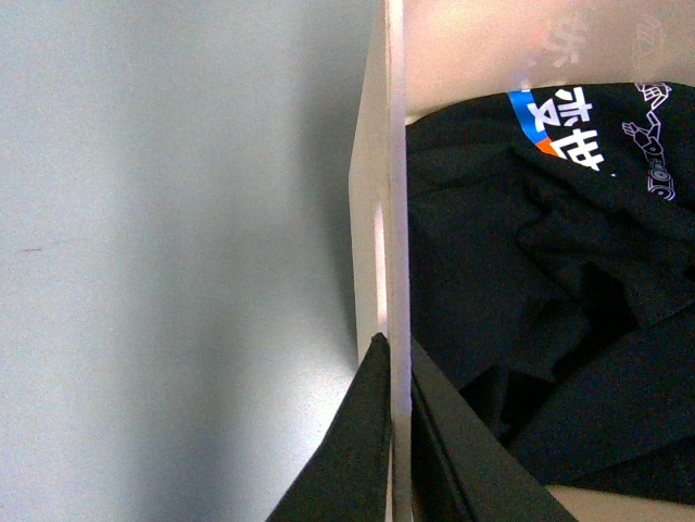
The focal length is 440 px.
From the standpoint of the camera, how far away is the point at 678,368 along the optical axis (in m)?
0.264

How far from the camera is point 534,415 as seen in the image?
0.263 metres

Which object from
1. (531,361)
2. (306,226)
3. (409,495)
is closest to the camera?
(409,495)

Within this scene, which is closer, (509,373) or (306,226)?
(509,373)

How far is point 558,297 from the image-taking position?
28.3cm

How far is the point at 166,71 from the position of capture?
33.7cm

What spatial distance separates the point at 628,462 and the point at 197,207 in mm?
336

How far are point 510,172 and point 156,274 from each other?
0.872 ft

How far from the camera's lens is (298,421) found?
0.327m

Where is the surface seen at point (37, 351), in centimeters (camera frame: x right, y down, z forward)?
(-22.9, 6.2, 31.7)

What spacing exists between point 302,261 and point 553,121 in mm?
199

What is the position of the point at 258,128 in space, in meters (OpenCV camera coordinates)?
(-0.069, -0.109, 0.339)

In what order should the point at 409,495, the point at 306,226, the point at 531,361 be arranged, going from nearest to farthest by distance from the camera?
the point at 409,495 → the point at 531,361 → the point at 306,226

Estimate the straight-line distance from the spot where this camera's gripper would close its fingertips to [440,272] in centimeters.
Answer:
18.5

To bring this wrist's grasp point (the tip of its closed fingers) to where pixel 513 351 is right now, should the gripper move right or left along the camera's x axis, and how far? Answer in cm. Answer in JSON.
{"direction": "right", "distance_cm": 9.5}

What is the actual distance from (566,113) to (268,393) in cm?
28.5

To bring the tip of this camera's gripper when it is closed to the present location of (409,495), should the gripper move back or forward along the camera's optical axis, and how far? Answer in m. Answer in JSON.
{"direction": "back", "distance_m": 0.023}

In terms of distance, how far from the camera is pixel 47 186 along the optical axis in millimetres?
325

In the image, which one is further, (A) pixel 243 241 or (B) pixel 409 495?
(A) pixel 243 241

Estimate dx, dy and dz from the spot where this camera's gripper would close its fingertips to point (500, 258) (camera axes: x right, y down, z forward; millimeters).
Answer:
(90, -24, 183)

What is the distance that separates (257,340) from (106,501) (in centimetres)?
15.8

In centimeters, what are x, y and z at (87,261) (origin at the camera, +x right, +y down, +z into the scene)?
(-19.6, -0.4, 32.4)

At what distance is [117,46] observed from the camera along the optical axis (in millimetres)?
336

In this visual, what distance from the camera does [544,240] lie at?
11.12 inches

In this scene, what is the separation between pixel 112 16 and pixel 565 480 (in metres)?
0.457

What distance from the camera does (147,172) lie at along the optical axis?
0.331 m
